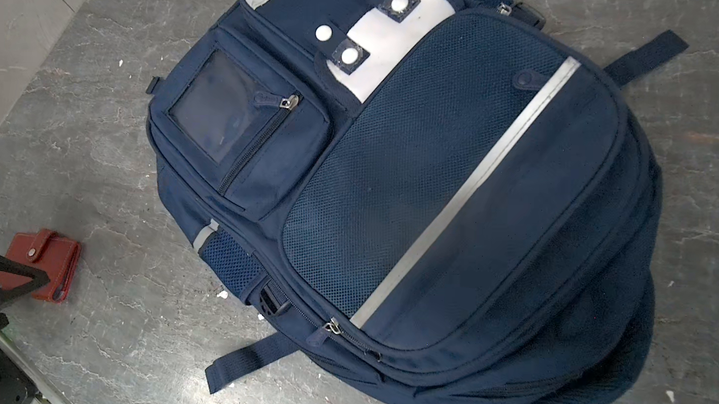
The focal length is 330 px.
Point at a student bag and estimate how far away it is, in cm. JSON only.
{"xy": [424, 187], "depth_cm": 22.9}
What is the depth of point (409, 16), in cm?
27.3
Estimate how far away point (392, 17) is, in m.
0.28
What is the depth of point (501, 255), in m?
0.21
